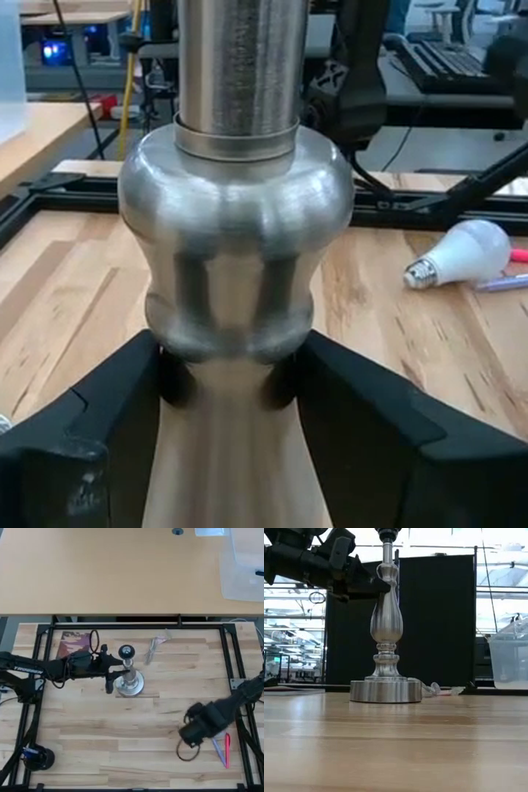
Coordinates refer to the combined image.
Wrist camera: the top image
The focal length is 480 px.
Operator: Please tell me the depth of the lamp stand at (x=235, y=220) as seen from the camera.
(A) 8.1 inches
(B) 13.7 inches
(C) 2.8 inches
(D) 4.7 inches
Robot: C
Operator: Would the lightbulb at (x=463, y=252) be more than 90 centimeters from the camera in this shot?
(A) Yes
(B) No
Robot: B
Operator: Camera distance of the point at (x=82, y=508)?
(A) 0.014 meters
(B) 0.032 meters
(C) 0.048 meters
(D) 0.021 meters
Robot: C
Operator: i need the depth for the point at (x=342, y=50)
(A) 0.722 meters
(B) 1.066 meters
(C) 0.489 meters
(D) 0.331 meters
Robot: C
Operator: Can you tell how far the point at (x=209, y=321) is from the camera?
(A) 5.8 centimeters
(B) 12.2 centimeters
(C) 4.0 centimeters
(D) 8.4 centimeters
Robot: D
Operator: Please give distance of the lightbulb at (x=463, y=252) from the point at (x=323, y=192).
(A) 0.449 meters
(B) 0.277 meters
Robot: A
